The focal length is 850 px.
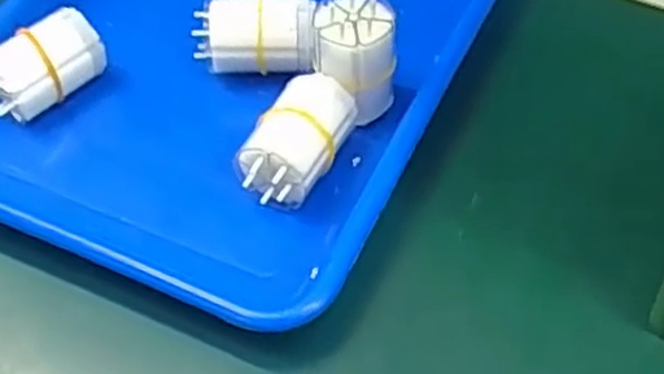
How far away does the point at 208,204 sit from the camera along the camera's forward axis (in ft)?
1.365

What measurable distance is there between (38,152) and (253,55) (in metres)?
0.125

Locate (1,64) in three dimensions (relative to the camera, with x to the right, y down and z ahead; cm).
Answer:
(-17.2, -6.4, 43.8)

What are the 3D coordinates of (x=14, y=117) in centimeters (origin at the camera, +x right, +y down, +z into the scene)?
(-16.8, -3.7, 44.6)

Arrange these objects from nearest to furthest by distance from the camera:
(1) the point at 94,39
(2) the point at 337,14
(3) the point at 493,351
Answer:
(3) the point at 493,351, (2) the point at 337,14, (1) the point at 94,39

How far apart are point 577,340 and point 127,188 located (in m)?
0.225

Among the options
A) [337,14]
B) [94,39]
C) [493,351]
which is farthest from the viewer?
[94,39]

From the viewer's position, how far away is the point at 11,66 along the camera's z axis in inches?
17.27

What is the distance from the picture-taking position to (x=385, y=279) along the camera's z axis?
39.2 centimetres

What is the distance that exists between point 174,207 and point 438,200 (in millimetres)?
130

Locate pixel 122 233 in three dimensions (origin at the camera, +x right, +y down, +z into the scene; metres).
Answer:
(-0.100, 0.022, 0.402)

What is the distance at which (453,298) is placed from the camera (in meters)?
0.383

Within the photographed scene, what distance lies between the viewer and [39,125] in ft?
1.484

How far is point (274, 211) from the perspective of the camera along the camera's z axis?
40.8 centimetres

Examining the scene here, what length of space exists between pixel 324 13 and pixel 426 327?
0.509 feet

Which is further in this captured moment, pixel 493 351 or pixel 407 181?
pixel 407 181

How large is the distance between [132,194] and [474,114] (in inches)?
7.12

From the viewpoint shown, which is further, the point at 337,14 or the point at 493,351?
the point at 337,14

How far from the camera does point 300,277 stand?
1.274ft

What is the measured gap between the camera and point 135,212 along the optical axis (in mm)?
412

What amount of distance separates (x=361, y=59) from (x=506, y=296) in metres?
0.129

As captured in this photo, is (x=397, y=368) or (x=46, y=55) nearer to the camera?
(x=397, y=368)

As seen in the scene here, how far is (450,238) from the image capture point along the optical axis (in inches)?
15.81
